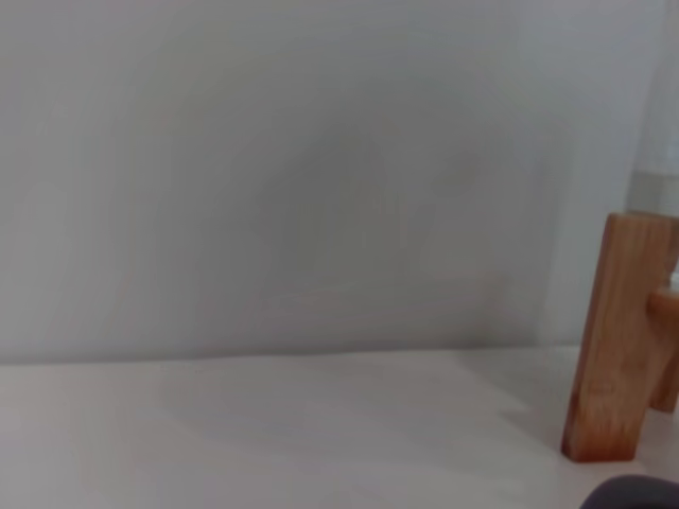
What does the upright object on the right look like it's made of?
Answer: It appears to be made of wood.
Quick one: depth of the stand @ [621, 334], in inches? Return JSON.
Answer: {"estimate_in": 13.9}
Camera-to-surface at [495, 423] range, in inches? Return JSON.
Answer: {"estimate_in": 16.0}
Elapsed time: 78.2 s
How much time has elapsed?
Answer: 78.2 s
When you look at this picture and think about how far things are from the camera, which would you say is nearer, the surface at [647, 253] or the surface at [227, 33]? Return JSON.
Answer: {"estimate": "surface at [647, 253]"}
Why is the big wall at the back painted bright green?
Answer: It isn't green; it's pale grey or white.
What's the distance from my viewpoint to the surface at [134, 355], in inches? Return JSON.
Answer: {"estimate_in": 17.6}
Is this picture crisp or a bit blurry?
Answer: A bit blurry.
